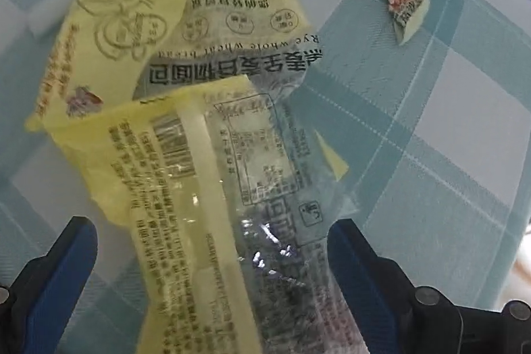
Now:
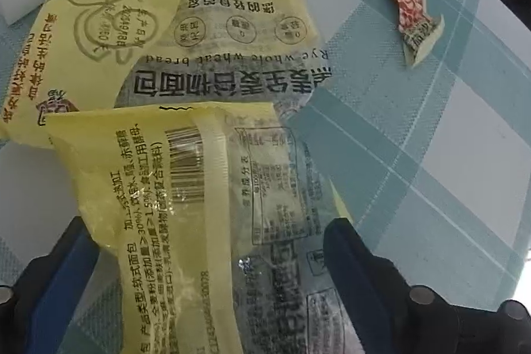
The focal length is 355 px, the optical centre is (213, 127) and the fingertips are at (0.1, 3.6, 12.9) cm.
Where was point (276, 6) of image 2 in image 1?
[270, 1]
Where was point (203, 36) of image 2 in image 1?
[207, 32]
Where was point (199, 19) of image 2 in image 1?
[202, 18]
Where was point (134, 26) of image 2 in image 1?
[146, 28]
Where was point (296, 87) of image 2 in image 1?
[291, 66]
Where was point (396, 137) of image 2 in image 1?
[389, 108]
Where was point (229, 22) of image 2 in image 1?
[229, 18]
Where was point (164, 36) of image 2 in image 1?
[173, 35]
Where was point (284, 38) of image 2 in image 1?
[279, 28]
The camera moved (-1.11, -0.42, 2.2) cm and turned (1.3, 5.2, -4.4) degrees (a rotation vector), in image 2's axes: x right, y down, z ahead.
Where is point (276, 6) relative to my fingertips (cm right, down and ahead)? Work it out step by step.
In image 1: (270, 1)
Lens distortion: small
Without the rotation = (270, 1) rotated by (-1.3, -5.2, 4.4) degrees = (246, 15)
Disparity in x = 246 - 276 = -30 px
Pixels from centre = 246 - 213 = 33 px
Depth = (focal length * move right - pixels from centre * move ahead) / disparity = (355 * (-1.11) - 33 * 2.2) / (-30) = (-394.05 - 72.6) / (-30) = -466.65 / (-30) = 15.6 cm
Right of the camera ≈ 2.9 cm
Down from the camera ≈ -5.6 cm
Offset = (right, down, depth) - fingertips = (2.9, -5.6, 15.6) - (0.1, 3.6, 12.9) = (2.8, -9.2, 2.7) cm
Would closing now pinch that exact spot? no
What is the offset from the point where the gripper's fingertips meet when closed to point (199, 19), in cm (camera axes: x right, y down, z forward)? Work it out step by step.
In image 1: (202, 18)
Lens distortion: small
Without the rotation = (202, 18) rotated by (-1.3, -5.2, 4.4) degrees = (178, 24)
Disparity in x = 178 - 199 = -21 px
Pixels from centre = 178 - 213 = -35 px
Depth = (focal length * move right - pixels from centre * move ahead) / disparity = (355 * (-1.11) - (-35) * 2.2) / (-21) = (-394.05 - (-77)) / (-21) = -317.05 / (-21) = 15.1 cm
Right of the camera = (x - centre x) * depth / focal length = (199 - 213) * 15.1 / 355 = -0.6 cm
Down from the camera = (y - centre y) * depth / focal length = (19 - 127) * 15.1 / 355 = -4.6 cm
Offset = (right, down, depth) - fingertips = (-0.6, -4.6, 15.1) - (0.1, 3.6, 12.9) = (-0.7, -8.2, 2.2) cm
Would closing now pinch that exact spot? no
